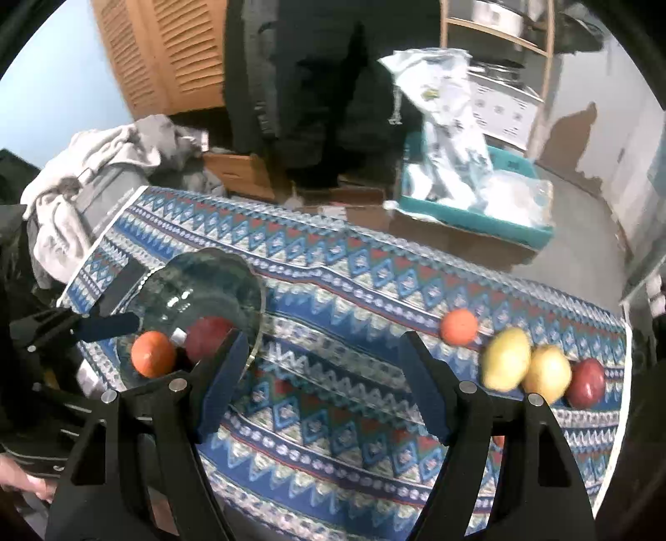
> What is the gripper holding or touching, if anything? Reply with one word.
Nothing
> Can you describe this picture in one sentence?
Black robot grippers reach over a table with a blue patterned cloth, where some fruit sits in a dark glass bowl and more lies in a row on the cloth, with clothes and a teal bin of plastic bags in the background.
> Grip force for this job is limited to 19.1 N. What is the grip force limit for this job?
The grip force limit is 19.1 N.
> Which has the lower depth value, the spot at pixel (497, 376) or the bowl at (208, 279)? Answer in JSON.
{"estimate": "spot at pixel (497, 376)"}
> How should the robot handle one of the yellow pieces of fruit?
Close the jaws gently around its sides so that the skin doesn't bruise.
